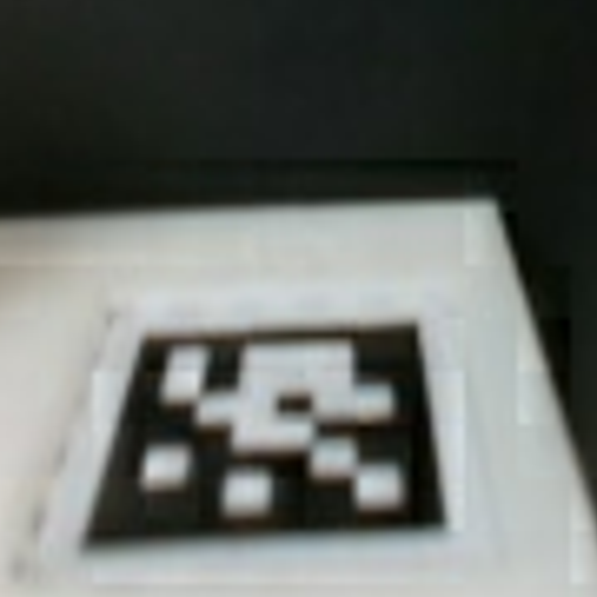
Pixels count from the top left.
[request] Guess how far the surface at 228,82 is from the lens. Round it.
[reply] By my estimate, the surface at 228,82 is 10 centimetres from the camera.
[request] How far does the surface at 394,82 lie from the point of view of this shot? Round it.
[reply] The distance from the camera to the surface at 394,82 is 10 centimetres.
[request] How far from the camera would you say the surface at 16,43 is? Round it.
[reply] The scene depth at the surface at 16,43 is 10 centimetres.
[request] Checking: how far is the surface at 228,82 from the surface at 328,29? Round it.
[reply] The estimated distance from the surface at 328,29 to the surface at 228,82 is 1 centimetre.
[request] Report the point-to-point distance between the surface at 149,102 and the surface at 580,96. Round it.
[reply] Straight-line distance, the surface at 149,102 to the surface at 580,96: 4 centimetres.
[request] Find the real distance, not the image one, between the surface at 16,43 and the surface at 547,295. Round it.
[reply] Taking depth into account, the surface at 16,43 and the surface at 547,295 are 5 centimetres apart.
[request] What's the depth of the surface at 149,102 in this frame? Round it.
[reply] The camera is separated from the surface at 149,102 by 10 centimetres.
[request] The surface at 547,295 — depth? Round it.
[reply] The surface at 547,295 appears at a camera distance of 10 centimetres.
